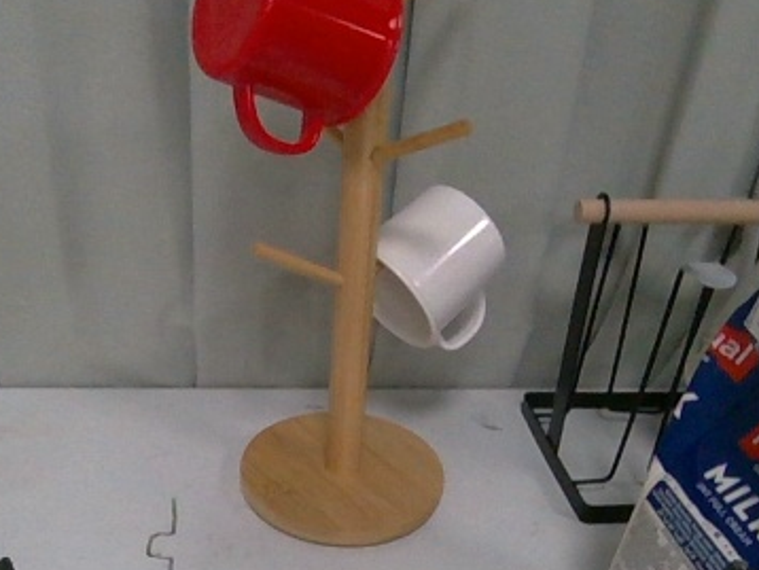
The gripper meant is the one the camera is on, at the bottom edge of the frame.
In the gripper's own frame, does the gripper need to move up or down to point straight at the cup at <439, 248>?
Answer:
Down
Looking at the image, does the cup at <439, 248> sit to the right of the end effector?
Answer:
Yes
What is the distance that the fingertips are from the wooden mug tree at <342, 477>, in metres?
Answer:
0.408 m
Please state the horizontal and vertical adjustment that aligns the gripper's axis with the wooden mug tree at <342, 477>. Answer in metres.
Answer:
Right: 0.033 m, down: 0.230 m
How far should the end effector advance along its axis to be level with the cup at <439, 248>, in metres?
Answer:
0.352 m
